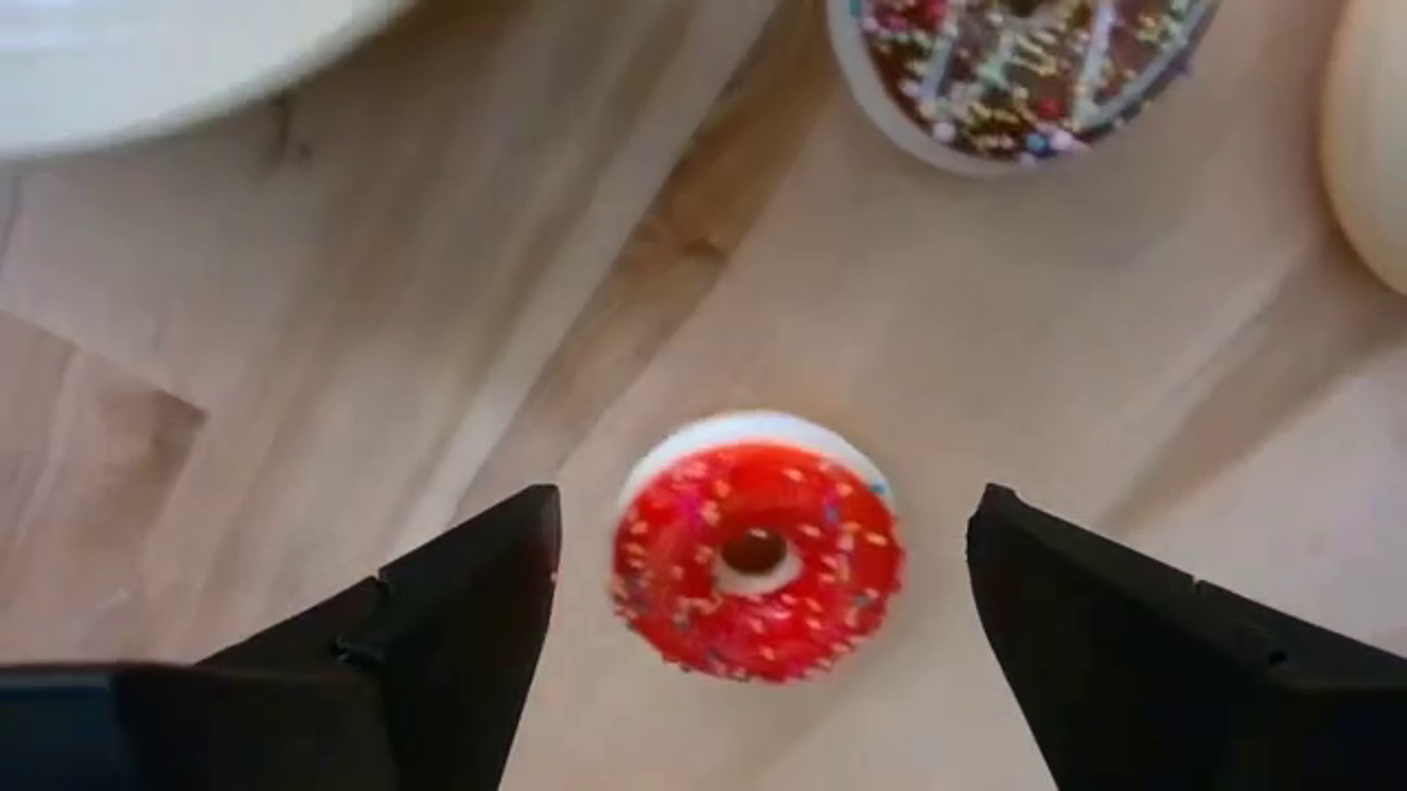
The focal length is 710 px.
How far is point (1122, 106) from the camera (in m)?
0.094
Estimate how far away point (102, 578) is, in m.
0.143
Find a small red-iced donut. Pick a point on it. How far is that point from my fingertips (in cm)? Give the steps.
Where the fingertips would meet: pixel (775, 526), depth ≈ 11.0 cm
Small red-iced donut: pixel (752, 552), depth ≈ 11.7 cm
Ahead = object depth − fingertip depth = 11.7 − 11.0 = 0.7 cm
Right of the fingertips ≈ -0.3 cm
Down from the fingertips ≈ 0.6 cm
Total distance = √(ahead² + right² + down²) = √(0.7² + (-0.3)² + 0.6²) = 1.0 cm
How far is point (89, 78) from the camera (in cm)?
8.3
